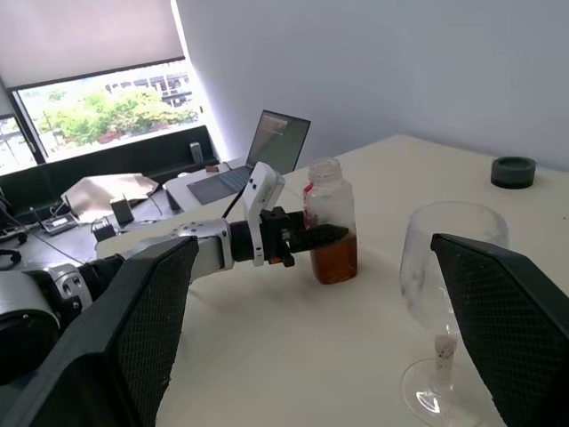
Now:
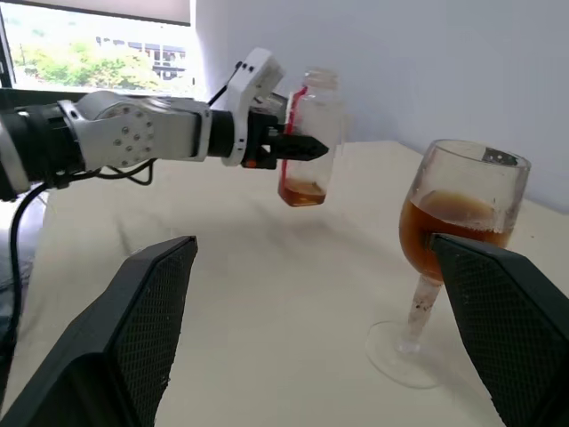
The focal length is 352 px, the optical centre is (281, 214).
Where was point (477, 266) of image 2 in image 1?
on the gripper
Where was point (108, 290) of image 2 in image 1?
on the gripper
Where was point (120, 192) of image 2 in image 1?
hidden
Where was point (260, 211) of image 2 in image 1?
hidden
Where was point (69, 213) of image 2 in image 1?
hidden
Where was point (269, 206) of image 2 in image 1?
hidden
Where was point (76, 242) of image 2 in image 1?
hidden
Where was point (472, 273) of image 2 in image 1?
on the gripper
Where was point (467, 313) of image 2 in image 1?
on the gripper
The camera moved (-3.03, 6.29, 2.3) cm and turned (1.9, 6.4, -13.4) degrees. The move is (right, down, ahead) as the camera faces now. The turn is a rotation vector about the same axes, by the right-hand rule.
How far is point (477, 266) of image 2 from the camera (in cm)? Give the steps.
Same point in image 1: it moves with the camera, so can't triangulate
Depth ≈ 8.1 cm
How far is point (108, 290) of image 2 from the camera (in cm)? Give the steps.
Same point in image 1: it moves with the camera, so can't triangulate
Depth ≈ 6.8 cm
